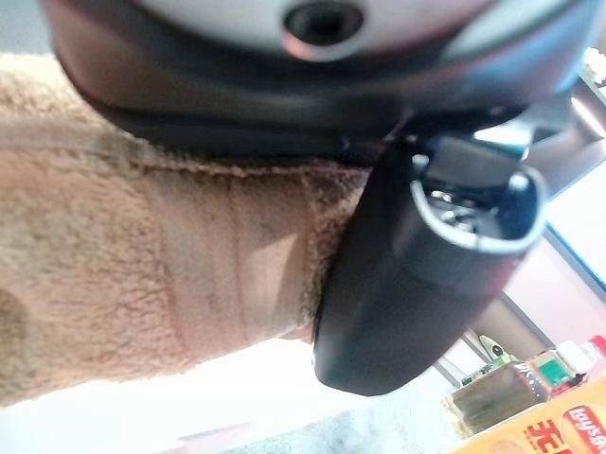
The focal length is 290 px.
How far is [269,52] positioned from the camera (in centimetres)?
4.6

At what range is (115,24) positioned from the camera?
0.134ft

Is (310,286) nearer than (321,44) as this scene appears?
No

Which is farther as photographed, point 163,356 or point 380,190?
point 163,356

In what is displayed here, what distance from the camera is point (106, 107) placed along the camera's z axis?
0.182 feet

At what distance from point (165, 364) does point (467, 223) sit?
9.7cm

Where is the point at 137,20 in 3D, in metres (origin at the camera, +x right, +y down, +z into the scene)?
(-0.025, -0.031, 0.040)

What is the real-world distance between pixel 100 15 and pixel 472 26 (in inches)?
2.16

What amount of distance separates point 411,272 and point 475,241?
0.51 inches

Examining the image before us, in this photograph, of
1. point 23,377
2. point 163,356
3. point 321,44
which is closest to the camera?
point 321,44

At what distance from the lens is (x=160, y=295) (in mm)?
82

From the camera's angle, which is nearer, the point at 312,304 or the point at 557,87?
the point at 557,87

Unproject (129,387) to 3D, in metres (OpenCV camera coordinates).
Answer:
(-0.079, 0.063, 0.120)

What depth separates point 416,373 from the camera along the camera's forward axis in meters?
0.07

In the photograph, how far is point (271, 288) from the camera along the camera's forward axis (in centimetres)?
7.5

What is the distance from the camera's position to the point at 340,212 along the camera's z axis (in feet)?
0.24

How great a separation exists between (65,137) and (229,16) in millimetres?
45

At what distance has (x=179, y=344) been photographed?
88 mm

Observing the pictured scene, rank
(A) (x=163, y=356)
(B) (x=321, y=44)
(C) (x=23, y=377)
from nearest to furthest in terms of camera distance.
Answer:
(B) (x=321, y=44)
(C) (x=23, y=377)
(A) (x=163, y=356)

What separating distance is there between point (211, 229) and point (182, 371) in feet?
0.18

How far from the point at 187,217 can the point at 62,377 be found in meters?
0.07

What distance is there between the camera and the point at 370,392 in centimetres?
8.2

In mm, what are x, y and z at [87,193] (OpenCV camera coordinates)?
(-48, -9, 60)
